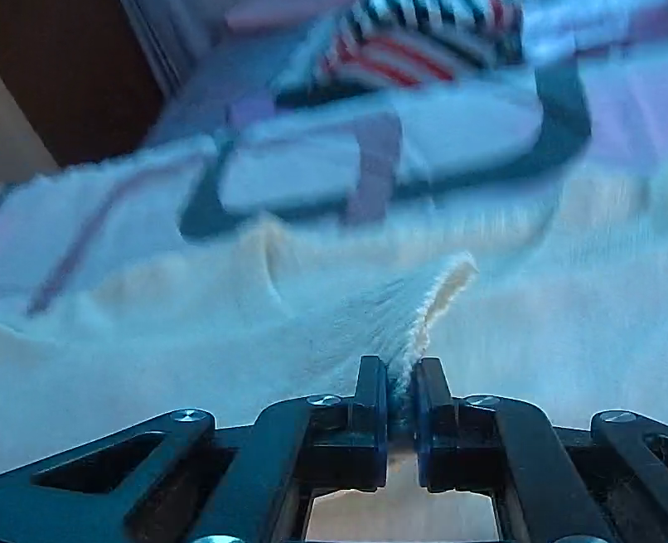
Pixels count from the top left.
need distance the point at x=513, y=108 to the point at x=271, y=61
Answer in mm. 1143 millimeters.
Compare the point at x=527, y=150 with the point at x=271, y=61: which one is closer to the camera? The point at x=527, y=150.
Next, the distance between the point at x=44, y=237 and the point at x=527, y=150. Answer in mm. 374 millimeters.
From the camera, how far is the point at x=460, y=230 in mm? 261 millimeters.
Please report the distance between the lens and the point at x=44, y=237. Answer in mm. 461 millimeters.
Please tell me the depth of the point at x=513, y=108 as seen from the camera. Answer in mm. 315 millimeters.
